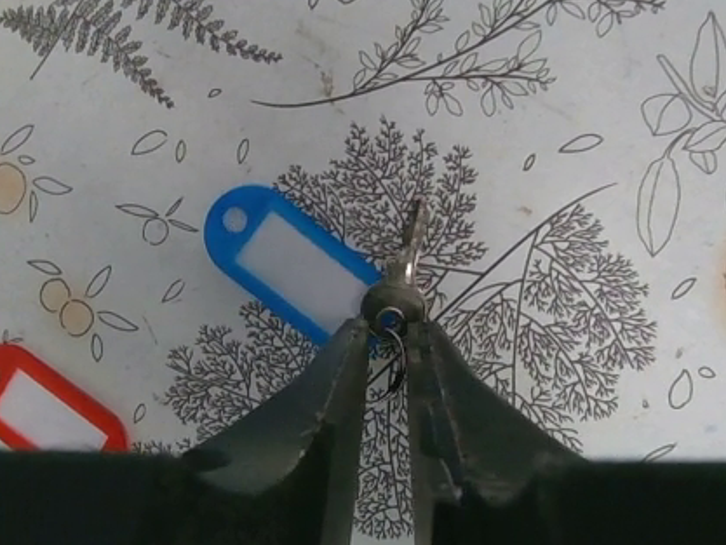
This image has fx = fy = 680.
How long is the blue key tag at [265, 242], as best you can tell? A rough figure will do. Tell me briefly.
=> 4 cm or so.
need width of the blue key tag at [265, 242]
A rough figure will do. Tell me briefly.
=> I'd put it at 2 cm.
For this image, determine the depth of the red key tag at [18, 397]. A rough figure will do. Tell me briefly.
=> About 17 cm from the camera.
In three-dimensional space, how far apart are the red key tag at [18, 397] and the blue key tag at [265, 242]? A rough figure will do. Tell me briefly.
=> Just about 8 cm.
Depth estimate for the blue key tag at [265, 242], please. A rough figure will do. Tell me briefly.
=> Depth: 16 cm.
